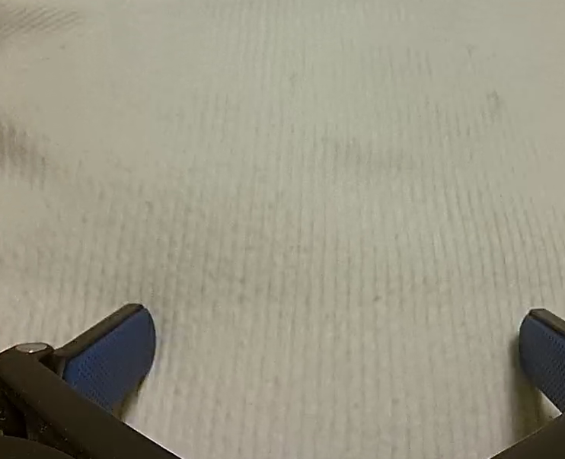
In terms of depth, which comes first from the camera: the spot at x=439, y=189 or the spot at x=219, y=419? Answer: The spot at x=219, y=419
How far apart are the spot at x=202, y=337 and the spot at x=196, y=242 in real space, point to point? Answer: 28 mm
What's the z-distance of the spot at x=202, y=337 from the camera? Answer: 142 mm
need distance the spot at x=480, y=307 to the spot at x=295, y=244 Answer: 55 mm
How much distance separates the camera from the spot at x=196, y=242? Answer: 157 mm
What's the straight distance from the spot at x=439, y=189 over to the spot at x=219, y=419? Answer: 96 mm
